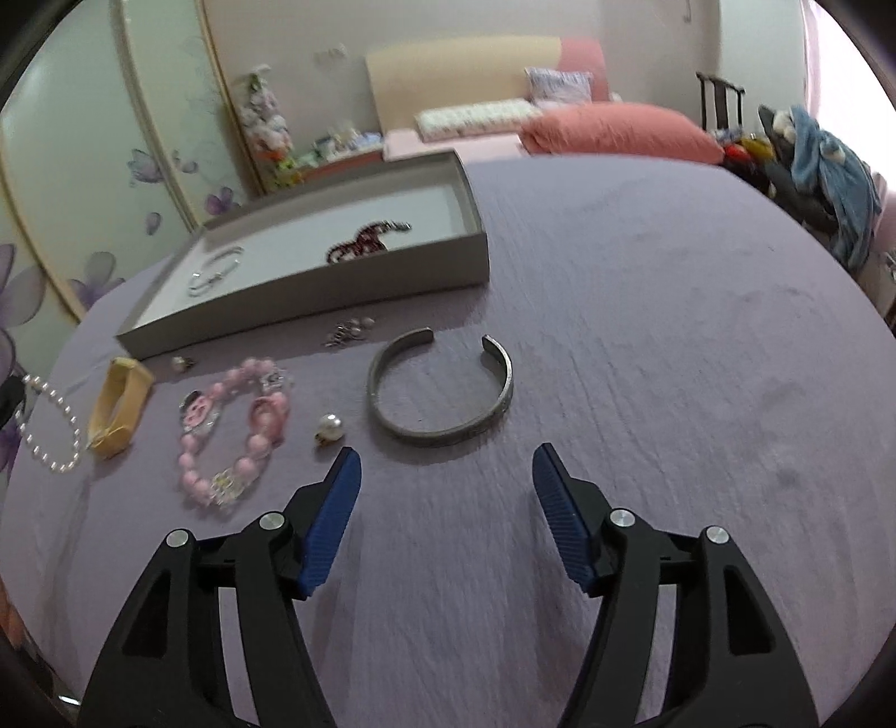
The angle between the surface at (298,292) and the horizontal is 88 degrees.
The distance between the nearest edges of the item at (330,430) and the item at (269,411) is 18 millimeters.
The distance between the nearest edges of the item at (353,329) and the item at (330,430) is 53 millimeters.
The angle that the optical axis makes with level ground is 50 degrees.
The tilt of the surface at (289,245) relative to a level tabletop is 0 degrees.
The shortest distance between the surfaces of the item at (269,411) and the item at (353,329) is 30 millimeters.
